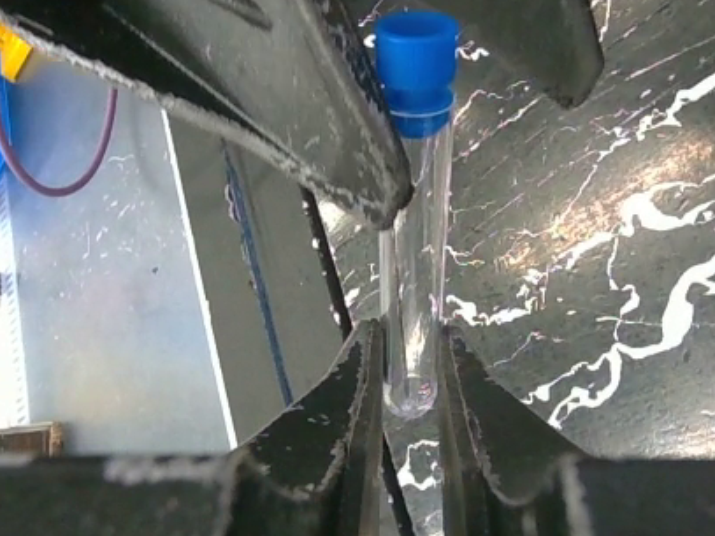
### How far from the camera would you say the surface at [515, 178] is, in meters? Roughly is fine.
0.33 m.

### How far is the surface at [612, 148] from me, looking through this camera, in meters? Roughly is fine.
I'd say 0.29 m.

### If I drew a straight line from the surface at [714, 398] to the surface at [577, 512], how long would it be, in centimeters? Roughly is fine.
Approximately 25 cm.

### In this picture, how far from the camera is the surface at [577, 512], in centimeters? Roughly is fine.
About 4 cm.

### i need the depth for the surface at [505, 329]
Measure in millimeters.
Roughly 325 mm from the viewpoint.

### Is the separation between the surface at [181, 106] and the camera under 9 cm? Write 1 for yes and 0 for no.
0

